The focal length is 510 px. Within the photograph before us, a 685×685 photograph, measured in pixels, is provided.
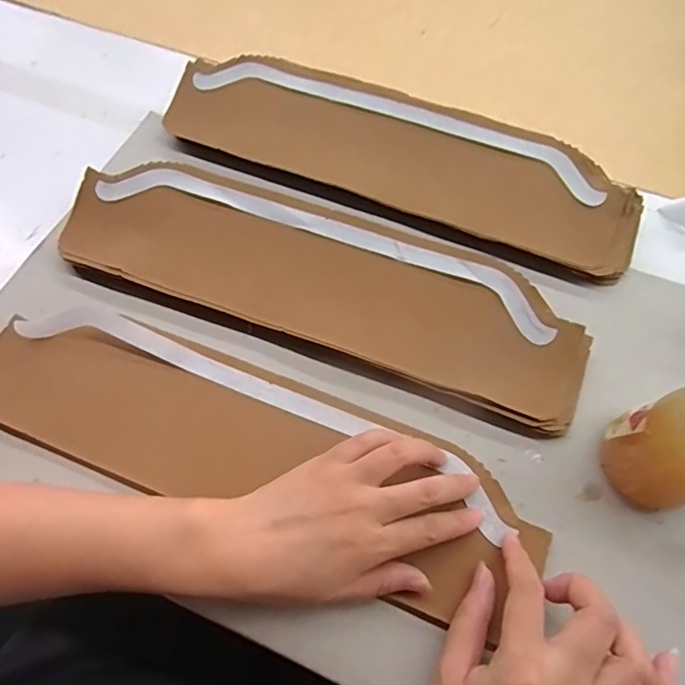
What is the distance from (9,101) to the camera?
51.3 cm

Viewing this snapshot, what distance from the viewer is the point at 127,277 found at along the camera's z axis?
0.411m

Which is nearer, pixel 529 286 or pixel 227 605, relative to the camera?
pixel 227 605

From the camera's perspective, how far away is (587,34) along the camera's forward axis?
0.552 metres

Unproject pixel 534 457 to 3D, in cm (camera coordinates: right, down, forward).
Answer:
(13.6, 8.2, 36.3)

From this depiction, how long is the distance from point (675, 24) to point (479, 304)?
0.439m

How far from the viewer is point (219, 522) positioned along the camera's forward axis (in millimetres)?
293

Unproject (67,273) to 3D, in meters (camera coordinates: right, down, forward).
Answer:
(-0.229, -0.057, 0.427)

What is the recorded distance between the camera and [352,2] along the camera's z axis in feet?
1.924

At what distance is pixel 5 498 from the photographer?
0.293 metres

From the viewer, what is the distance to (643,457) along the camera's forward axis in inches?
12.59

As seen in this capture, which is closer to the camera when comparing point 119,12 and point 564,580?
point 564,580

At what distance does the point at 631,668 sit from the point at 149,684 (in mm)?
331

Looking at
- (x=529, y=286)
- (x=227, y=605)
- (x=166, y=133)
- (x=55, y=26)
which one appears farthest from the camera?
(x=55, y=26)

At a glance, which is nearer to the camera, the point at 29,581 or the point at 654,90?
the point at 29,581

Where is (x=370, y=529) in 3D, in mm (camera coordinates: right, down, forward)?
(16, 108, 297)

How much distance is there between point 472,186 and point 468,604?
0.328 metres

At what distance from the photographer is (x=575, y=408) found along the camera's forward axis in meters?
0.369

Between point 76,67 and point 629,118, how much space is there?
0.561 metres

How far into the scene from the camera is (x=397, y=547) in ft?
0.988

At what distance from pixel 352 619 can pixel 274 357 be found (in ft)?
0.617

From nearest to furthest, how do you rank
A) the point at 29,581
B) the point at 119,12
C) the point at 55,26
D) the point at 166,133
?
the point at 29,581 → the point at 166,133 → the point at 55,26 → the point at 119,12

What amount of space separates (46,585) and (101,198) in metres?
0.298
